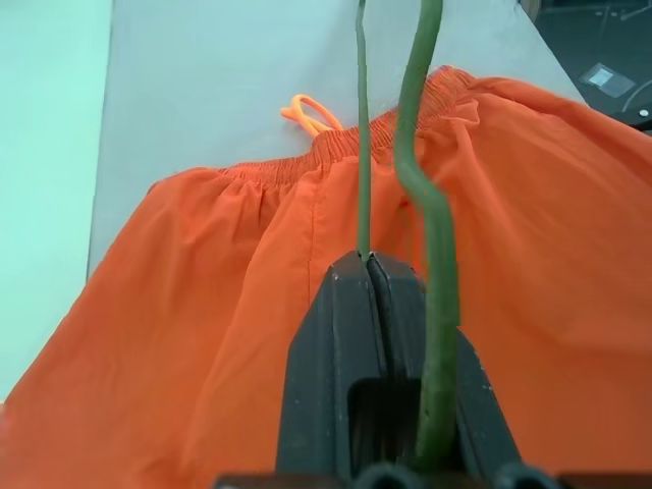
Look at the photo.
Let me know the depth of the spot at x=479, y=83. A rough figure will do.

264 mm

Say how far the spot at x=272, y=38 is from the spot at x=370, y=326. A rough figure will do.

398 mm

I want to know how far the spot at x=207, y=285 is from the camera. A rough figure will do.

245 mm

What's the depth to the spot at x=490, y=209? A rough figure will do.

221 mm

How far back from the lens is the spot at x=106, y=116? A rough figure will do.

402 mm

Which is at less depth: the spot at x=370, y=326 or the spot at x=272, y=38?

the spot at x=370, y=326

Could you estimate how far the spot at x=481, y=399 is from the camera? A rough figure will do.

61 mm

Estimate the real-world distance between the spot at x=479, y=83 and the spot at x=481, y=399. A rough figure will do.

254 mm

